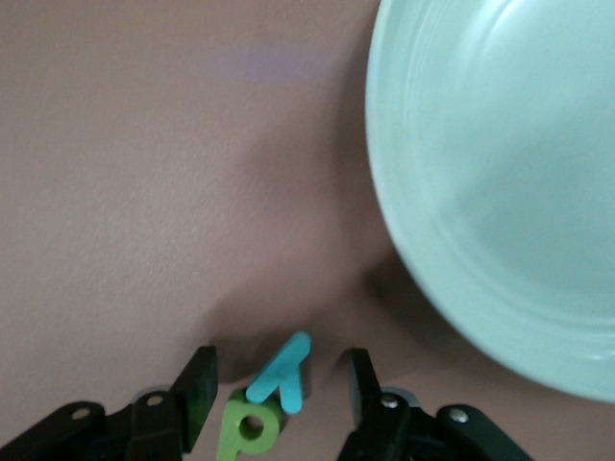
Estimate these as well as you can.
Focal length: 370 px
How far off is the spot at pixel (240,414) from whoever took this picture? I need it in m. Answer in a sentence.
Looking through the camera, the spot at pixel (240,414) is about 0.155 m away.
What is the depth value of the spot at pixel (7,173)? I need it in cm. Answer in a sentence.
Measured from the camera, the spot at pixel (7,173) is 14.8 cm away.
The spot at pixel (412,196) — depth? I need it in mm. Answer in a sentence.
In camera coordinates, the spot at pixel (412,196) has a depth of 128 mm.
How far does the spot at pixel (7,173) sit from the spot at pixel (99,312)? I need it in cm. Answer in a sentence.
Measured in 3D, the distance from the spot at pixel (99,312) to the spot at pixel (7,173) is 6.7 cm.
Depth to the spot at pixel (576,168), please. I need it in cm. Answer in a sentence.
The camera sees the spot at pixel (576,168) at a depth of 13.5 cm.
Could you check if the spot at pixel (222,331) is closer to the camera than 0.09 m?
No
